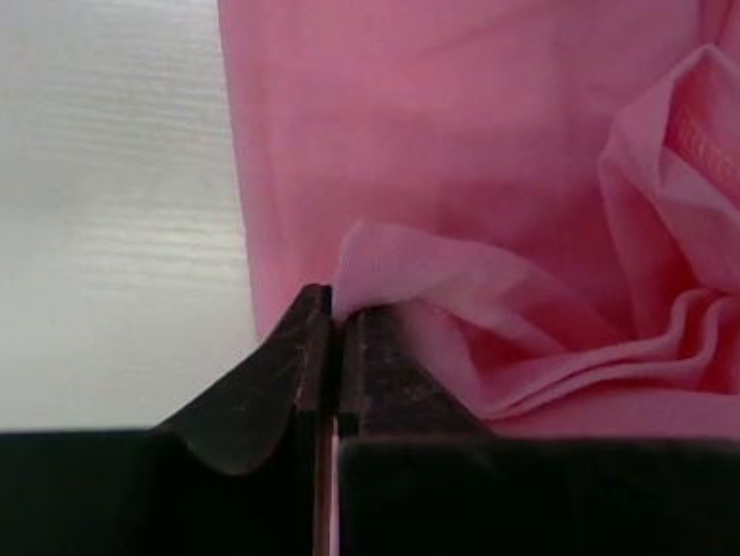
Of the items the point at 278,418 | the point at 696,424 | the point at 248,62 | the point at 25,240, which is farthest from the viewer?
the point at 25,240

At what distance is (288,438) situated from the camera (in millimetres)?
79

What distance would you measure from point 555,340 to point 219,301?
99mm

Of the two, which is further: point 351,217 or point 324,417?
point 351,217

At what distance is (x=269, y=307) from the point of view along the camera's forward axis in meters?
0.217

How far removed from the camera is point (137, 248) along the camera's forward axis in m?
0.215

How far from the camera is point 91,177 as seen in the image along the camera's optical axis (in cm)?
20.9

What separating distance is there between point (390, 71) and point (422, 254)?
69 millimetres

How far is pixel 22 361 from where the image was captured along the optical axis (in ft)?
0.760

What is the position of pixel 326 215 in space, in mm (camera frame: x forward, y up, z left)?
(204, 17, 12)

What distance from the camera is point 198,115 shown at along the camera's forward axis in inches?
7.88

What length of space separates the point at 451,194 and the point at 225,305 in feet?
0.242

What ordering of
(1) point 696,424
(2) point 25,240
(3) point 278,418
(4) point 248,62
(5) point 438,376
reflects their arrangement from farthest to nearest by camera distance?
(2) point 25,240, (4) point 248,62, (1) point 696,424, (5) point 438,376, (3) point 278,418

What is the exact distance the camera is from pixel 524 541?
3.2 cm

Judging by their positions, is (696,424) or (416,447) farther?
(696,424)

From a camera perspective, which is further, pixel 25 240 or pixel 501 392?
pixel 25 240

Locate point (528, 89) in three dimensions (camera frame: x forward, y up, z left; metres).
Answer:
(0.190, 0.049, -0.041)

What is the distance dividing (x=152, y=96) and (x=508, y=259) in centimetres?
10.6

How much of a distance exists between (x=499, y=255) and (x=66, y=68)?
0.127 m

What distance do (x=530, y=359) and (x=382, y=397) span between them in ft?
0.266

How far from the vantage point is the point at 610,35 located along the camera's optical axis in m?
0.184

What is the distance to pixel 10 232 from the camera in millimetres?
216

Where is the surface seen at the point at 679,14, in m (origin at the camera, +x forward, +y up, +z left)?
(0.180, 0.065, -0.077)
